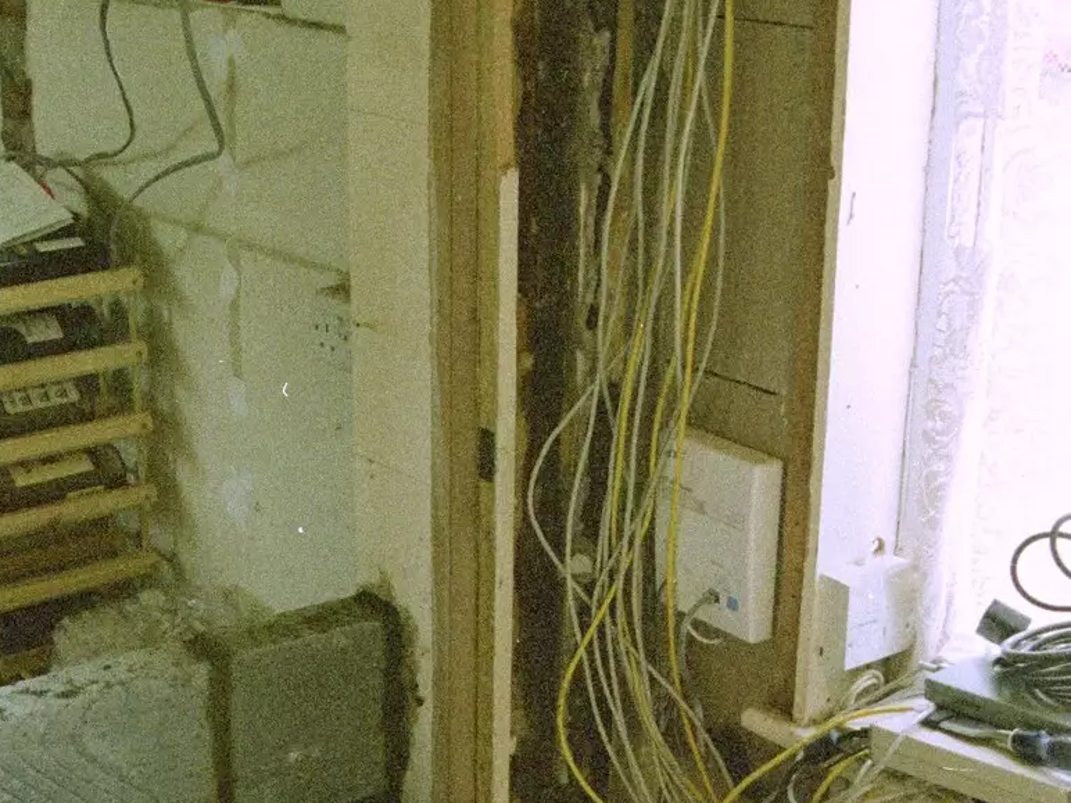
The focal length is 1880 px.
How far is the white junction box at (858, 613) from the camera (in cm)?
208.4
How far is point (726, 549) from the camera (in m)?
2.111
